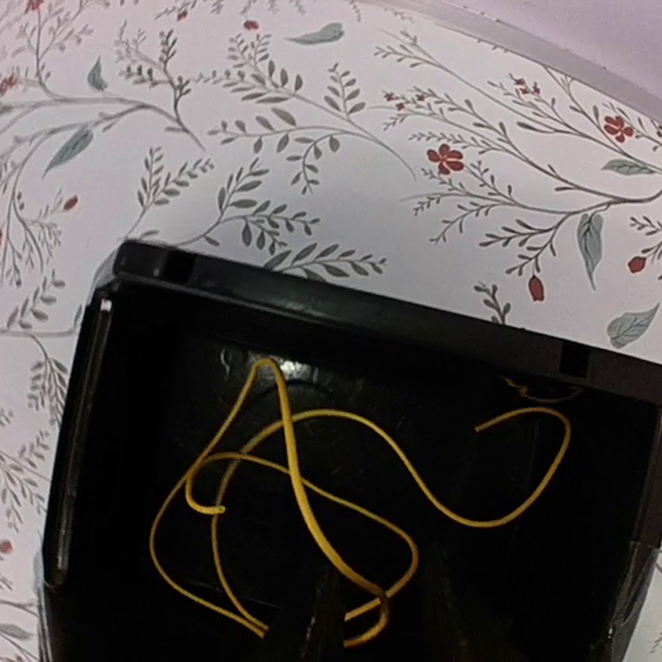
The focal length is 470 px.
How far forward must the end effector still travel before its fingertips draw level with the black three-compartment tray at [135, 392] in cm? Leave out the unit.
6.3
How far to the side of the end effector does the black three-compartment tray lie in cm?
8.4 to the left
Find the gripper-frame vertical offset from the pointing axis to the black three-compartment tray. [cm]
0.4 up
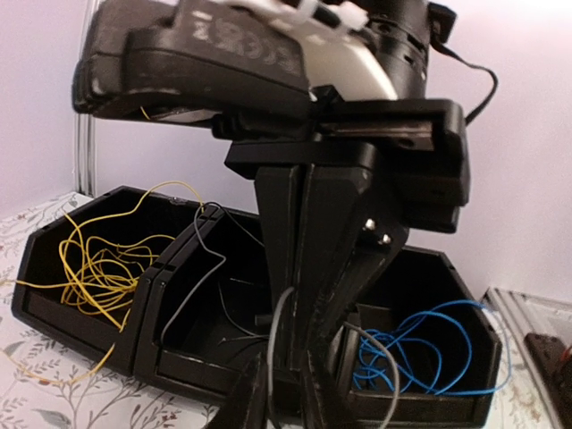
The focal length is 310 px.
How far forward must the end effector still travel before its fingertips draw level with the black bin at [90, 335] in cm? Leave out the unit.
5.0
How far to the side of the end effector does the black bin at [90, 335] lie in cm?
13.0 to the left
